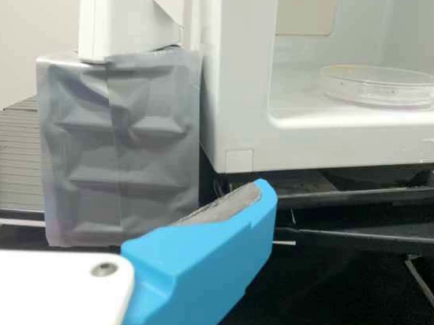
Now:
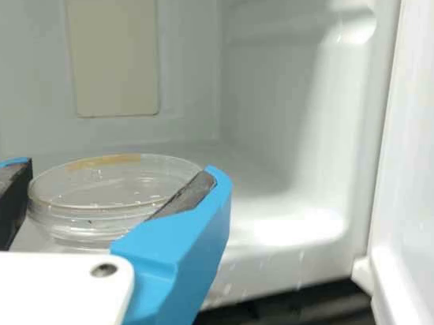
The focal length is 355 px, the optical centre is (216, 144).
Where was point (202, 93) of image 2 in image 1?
[377, 16]
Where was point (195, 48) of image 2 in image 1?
out of view
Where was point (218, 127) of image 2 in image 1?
[386, 51]
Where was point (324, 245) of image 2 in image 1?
out of view
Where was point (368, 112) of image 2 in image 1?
out of view
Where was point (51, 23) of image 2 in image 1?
out of view
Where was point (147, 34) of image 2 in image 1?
out of view
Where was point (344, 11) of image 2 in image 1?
out of view
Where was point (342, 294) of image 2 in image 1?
out of view
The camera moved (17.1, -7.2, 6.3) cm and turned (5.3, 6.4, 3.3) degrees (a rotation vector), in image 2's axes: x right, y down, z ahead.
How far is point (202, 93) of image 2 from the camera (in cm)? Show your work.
Same point in image 1: (377, 16)
Lens distortion: small
With the camera's turn undone = (377, 16) rotated by (-5.3, -6.4, -3.3) degrees = (321, 49)
Parallax in x = 321 - 202 = 119 px
Pixels from centre = 321 - 216 = 105 px
Depth = (focal length · move right - pixels from centre · move ahead) / parallax = (355 · 17.1 - 105 · 6.3) / 119 = (6070.5 - 661.5) / 119 = 5409 / 119 = 45.5 cm
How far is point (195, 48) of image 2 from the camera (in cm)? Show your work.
Same point in image 1: out of view, so can't triangulate
Estimated depth ≈ 44.0 cm
